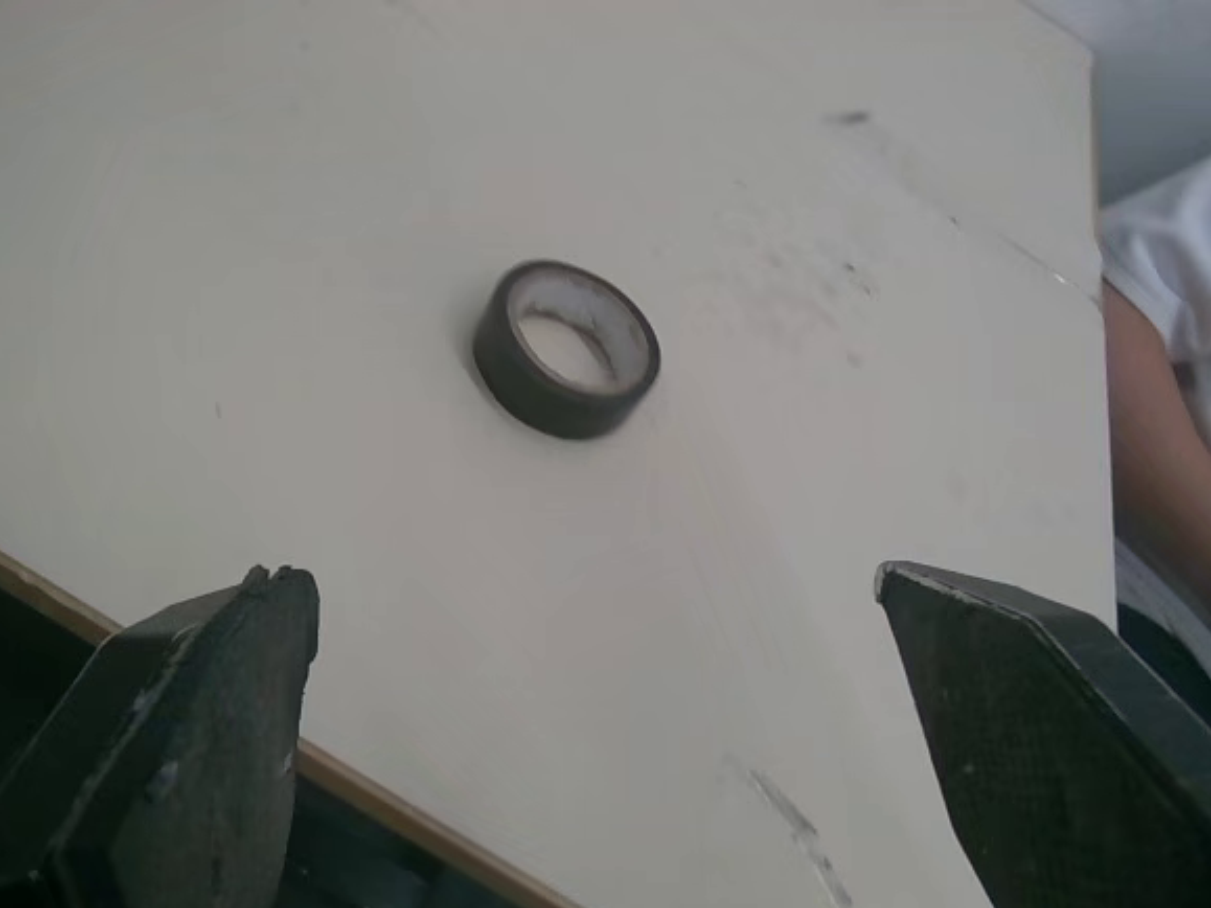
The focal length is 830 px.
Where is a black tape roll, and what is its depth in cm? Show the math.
Position in the image: (557, 291)
Edges: (486, 312), (645, 391)
Apparent span = √((645 − 486)² + (391 − 312)²) = 178 px
True span ≈ 4.8 cm
Depth = focal length × true span / apparent span = 830 × 4.8 / 178 = 22.4 cm
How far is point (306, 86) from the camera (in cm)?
25.5
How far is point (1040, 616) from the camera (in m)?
0.073
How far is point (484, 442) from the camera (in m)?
0.213
